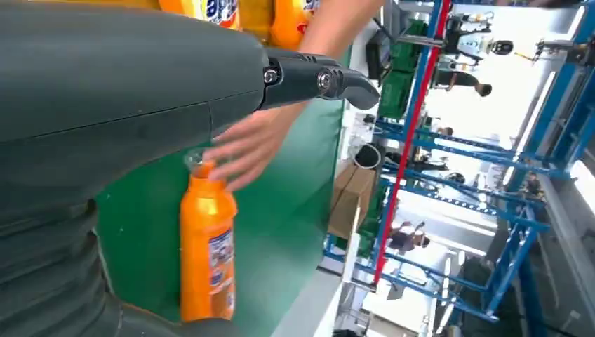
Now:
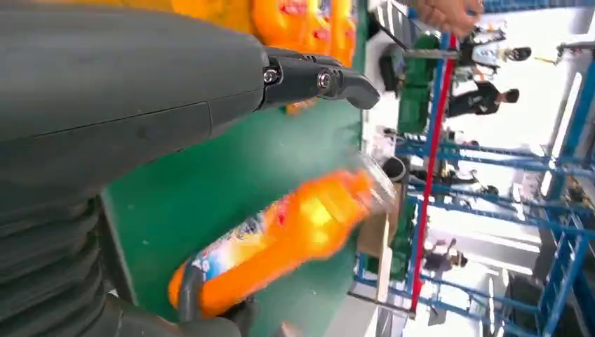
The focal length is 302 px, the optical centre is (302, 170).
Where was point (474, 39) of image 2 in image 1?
[461, 27]
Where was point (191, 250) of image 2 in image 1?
[167, 237]
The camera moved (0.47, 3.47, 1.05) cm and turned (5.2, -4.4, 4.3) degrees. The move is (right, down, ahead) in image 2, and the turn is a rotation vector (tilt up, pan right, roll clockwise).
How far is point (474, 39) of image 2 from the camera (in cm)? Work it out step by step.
In image 1: (461, 27)
Lens distortion: small
Without the rotation = (461, 27) rotated by (-5.2, 4.4, -4.3) degrees = (474, 42)
Parallax in y = 42 - 39 = 3 px, too small to triangulate
Depth ~ 338.4 cm
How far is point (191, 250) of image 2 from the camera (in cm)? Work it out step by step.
In image 1: (167, 237)
Lens distortion: small
Without the rotation = (167, 237) rotated by (-5.2, 4.4, -4.3) degrees = (197, 273)
Parallax in y = 273 - 250 = 23 px
Pixels from centre = 273 - 170 = 103 px
Depth = (focal length * move down - pixels from centre * move ahead) / parallax = (302 * 3.47 - 103 * 1.05) / 23 = (1047.94 - 108.15) / 23 = 939.79 / 23 = 40.9 cm
